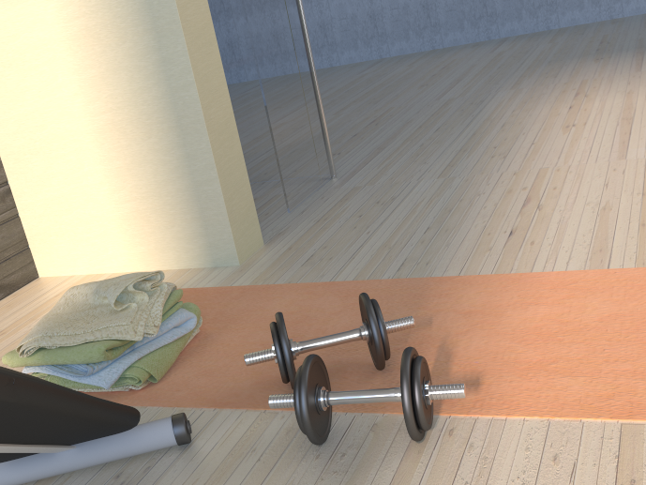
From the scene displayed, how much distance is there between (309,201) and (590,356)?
180 cm

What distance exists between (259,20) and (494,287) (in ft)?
4.84

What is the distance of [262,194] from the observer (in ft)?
12.0

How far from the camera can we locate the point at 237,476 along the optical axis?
1.57 metres

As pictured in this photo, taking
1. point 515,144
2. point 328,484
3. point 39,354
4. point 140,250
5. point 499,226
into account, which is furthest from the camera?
point 515,144

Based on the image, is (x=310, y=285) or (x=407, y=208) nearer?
(x=310, y=285)

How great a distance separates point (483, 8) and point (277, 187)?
4290mm

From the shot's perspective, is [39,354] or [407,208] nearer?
[39,354]

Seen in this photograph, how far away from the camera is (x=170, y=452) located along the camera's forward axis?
170 cm

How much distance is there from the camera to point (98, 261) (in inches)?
118

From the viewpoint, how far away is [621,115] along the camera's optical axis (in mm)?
3719

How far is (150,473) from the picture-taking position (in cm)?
164

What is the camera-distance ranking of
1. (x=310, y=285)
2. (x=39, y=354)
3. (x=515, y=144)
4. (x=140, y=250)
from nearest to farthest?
(x=39, y=354)
(x=310, y=285)
(x=140, y=250)
(x=515, y=144)

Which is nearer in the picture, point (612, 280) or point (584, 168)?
point (612, 280)

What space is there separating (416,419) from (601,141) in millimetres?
2206

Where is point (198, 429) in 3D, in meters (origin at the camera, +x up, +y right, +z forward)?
(-0.40, -0.27, 1.77)

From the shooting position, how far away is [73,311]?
217 cm

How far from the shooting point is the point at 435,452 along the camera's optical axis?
5.00 feet

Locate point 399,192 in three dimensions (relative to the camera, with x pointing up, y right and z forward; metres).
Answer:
(0.19, 0.30, 3.25)

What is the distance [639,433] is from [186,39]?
175cm

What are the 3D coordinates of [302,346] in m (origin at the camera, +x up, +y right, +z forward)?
(-0.23, -0.05, 1.83)

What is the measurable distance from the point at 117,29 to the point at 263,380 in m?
1.32

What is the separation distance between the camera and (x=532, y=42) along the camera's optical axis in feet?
21.8
